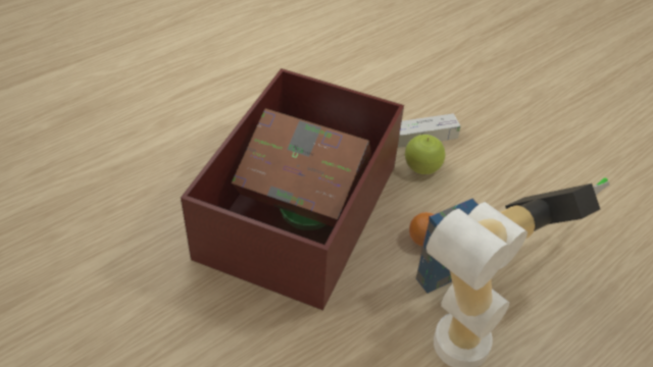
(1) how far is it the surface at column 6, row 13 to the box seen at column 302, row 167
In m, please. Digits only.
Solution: 1.01
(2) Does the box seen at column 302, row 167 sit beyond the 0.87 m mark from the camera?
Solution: Yes
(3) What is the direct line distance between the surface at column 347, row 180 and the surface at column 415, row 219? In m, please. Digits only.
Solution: 0.16
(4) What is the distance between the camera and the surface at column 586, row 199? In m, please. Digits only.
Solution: 1.09
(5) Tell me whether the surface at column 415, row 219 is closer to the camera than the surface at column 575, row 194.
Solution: No
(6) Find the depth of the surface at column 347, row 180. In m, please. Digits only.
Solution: 1.22
